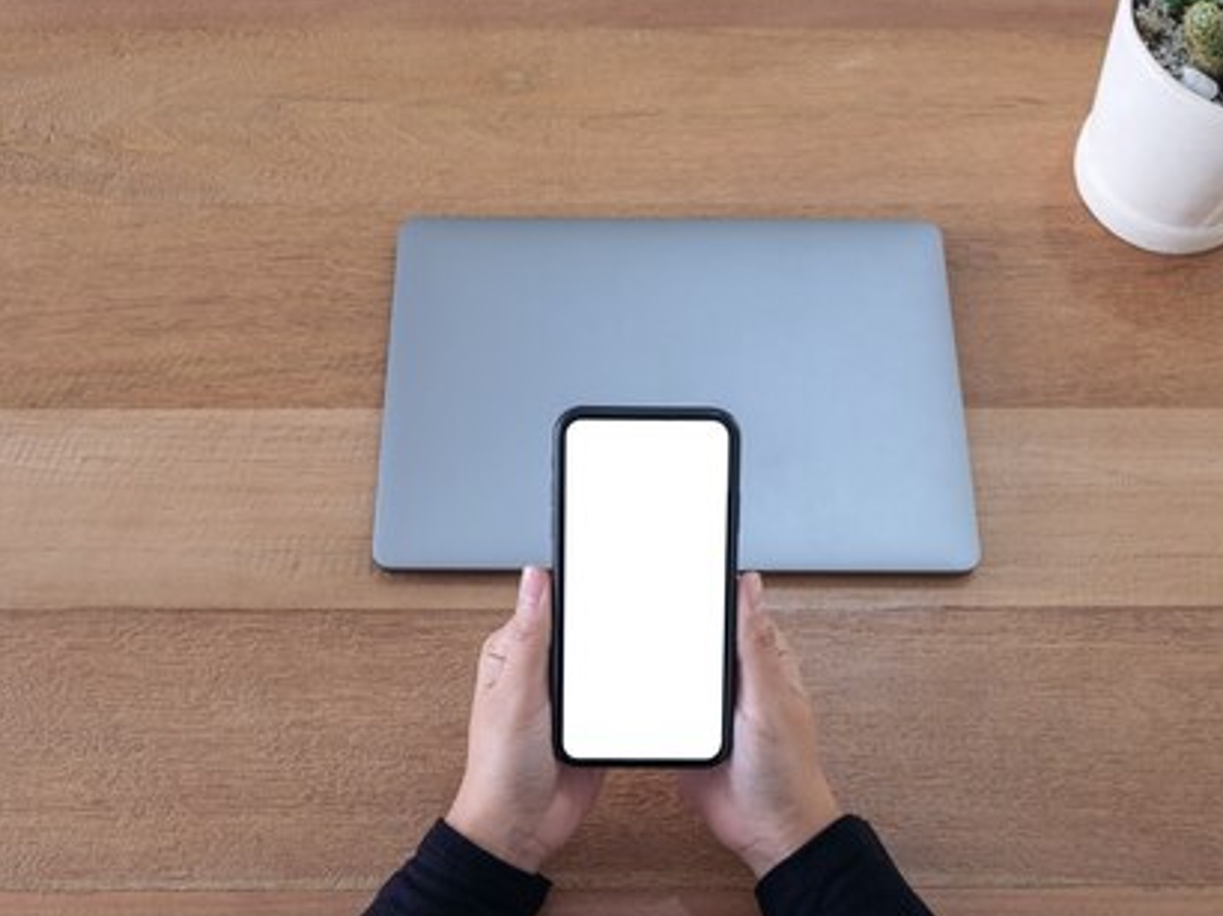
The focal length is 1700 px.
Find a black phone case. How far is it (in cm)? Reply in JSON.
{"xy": [729, 574], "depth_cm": 73.3}
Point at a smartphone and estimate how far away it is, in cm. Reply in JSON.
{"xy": [645, 586], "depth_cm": 73.6}
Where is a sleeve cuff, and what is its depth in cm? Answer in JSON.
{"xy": [481, 869], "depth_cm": 74.1}
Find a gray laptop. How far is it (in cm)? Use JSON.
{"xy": [678, 341], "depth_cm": 83.9}
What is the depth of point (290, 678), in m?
0.80
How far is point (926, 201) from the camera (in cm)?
90.7
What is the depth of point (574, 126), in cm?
91.9
